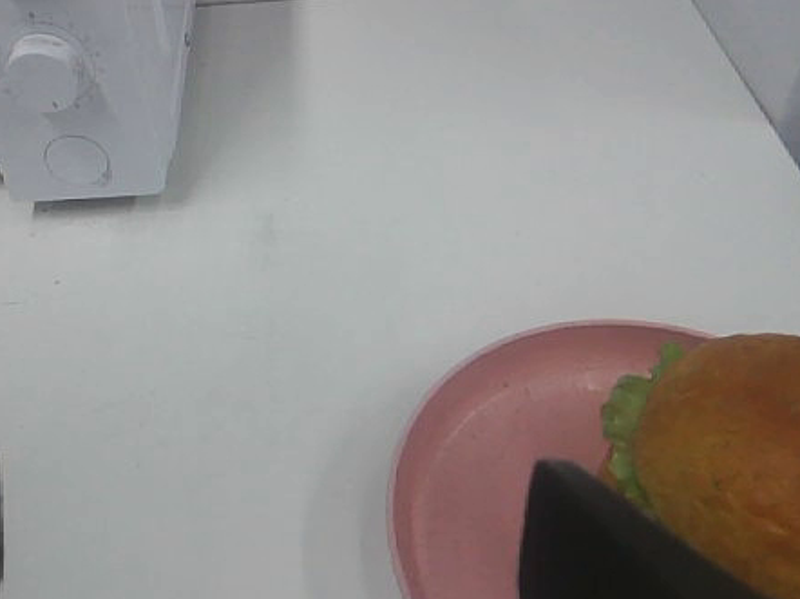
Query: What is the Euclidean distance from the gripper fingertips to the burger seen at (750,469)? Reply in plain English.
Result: The straight-line distance between the gripper tips and the burger seen at (750,469) is 225 millimeters.
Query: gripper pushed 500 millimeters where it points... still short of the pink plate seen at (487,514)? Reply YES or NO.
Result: NO.
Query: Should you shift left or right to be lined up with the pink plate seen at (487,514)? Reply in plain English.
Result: To grasp the pink plate seen at (487,514), the jaws have to slide right.
